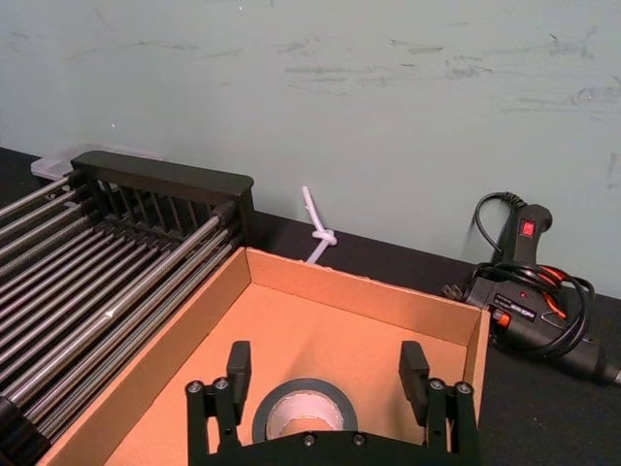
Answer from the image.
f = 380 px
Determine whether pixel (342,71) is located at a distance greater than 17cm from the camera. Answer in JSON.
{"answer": true}
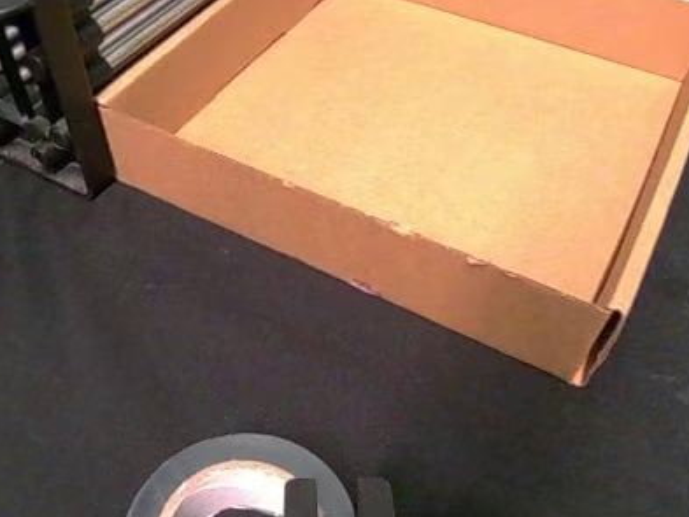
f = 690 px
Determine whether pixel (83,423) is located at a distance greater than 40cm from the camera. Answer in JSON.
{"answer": false}
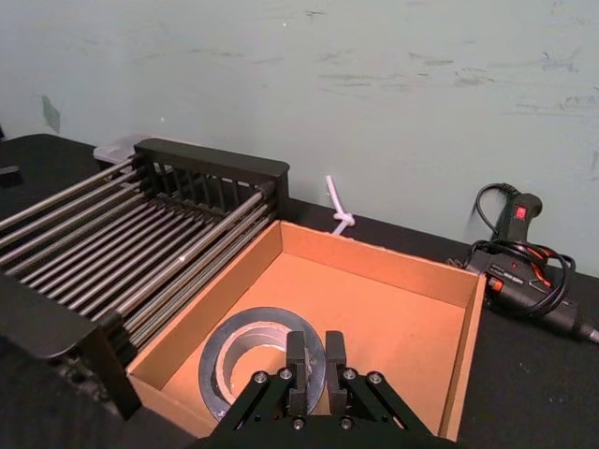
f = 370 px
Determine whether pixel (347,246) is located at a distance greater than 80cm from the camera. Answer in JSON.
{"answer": false}
